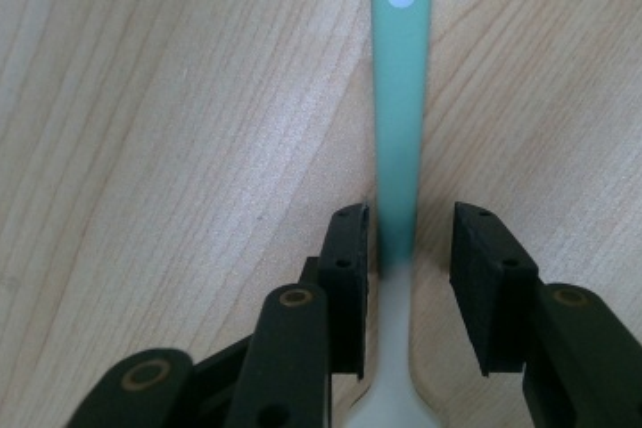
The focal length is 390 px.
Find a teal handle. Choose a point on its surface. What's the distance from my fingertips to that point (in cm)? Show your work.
Where the fingertips would meet: at (404, 239), depth ~ 11.4 cm
Teal handle: at (398, 22), depth ~ 9.6 cm
Ahead = object depth - fingertip depth = 9.6 - 11.4 = -1.8 cm
Right of the fingertips ~ -0.3 cm
Down from the fingertips ~ -5.5 cm
Straight-line distance = sqrt(ahead**2 + right**2 + down**2) = sqrt((-1.8)**2 + (-0.3)**2 + (-5.5)**2) = 5.8 cm
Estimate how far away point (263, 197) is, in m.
0.110
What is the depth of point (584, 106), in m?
0.103
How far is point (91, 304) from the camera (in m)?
0.119
